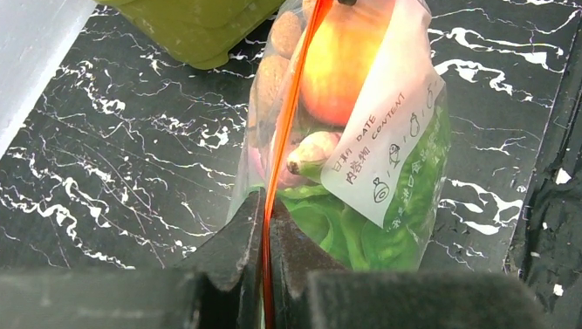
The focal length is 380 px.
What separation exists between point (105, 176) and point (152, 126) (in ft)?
0.306

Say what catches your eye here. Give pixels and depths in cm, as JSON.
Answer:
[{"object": "zipper", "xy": [285, 115], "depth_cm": 13.7}]

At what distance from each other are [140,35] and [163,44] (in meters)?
0.163

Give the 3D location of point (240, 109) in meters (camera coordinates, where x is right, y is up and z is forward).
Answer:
(-0.063, 0.068, 0.465)

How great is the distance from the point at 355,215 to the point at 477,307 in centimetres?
14.4

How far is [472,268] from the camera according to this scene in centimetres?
33.0

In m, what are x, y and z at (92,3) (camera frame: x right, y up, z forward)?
(-0.360, 0.293, 0.653)

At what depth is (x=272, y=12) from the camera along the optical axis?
0.477 meters

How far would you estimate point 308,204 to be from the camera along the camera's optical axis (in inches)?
6.36

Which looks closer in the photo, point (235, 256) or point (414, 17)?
point (235, 256)

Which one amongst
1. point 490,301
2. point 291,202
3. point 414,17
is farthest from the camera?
point 414,17

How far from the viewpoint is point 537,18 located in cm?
38.7

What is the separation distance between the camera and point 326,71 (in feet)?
0.537

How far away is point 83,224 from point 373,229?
1.427 feet

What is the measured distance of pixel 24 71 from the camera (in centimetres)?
60.6

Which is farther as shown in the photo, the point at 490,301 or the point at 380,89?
the point at 380,89

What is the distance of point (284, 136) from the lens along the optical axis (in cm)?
13.5

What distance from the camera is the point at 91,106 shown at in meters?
0.559
